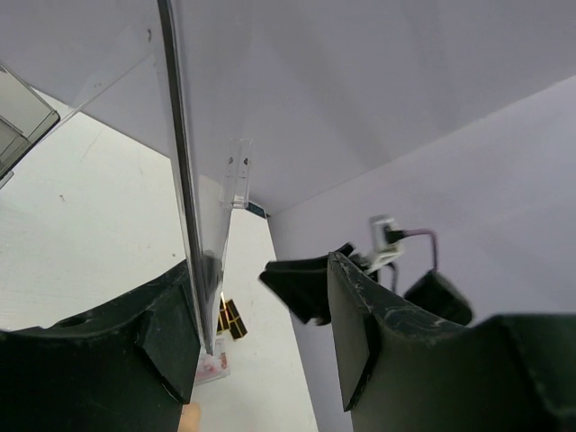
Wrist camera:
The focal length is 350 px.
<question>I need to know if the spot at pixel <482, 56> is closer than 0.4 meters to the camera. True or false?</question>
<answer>False</answer>
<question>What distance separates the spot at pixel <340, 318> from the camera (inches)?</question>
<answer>4.2 inches</answer>
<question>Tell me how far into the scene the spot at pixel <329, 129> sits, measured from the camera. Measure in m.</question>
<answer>0.776 meters</answer>
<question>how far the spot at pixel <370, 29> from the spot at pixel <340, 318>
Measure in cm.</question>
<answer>58.4 centimeters</answer>
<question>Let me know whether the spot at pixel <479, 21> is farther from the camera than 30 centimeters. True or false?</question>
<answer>True</answer>
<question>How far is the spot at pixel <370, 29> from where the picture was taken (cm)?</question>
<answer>56.7 centimeters</answer>
